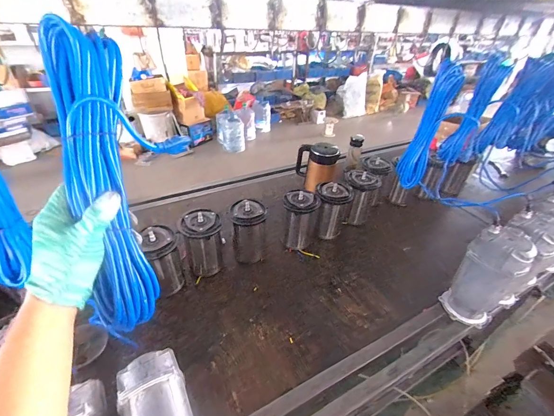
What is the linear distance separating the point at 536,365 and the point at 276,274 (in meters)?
0.775

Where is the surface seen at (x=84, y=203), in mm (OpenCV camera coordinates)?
(-222, -6, 313)

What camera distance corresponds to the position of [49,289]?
0.922 ft

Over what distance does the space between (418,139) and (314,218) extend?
446 millimetres

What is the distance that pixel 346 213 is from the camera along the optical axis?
117.8 cm

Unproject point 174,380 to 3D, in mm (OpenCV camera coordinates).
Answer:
(-220, 369, 593)

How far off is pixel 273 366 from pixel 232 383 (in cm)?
11.7

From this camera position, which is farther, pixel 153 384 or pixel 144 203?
pixel 144 203

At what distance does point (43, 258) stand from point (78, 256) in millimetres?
37

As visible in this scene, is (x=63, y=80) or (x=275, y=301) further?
(x=275, y=301)

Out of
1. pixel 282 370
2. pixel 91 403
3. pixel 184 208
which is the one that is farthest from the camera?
pixel 184 208

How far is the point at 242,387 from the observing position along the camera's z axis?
2.426ft

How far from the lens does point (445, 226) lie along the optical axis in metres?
1.335

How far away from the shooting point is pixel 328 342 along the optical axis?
0.822 meters

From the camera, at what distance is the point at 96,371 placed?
2.265 ft

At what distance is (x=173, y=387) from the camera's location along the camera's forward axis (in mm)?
580

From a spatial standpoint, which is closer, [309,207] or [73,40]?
[73,40]

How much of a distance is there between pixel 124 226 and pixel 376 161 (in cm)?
118.6

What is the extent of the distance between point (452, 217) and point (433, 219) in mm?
81

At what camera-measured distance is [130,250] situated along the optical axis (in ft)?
1.122

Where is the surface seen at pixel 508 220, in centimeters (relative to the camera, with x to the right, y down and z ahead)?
(68.9, 3.6, 84.0)

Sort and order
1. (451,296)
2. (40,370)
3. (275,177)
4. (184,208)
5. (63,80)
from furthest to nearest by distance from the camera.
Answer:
(275,177), (184,208), (451,296), (63,80), (40,370)

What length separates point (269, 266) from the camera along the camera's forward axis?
1030 millimetres
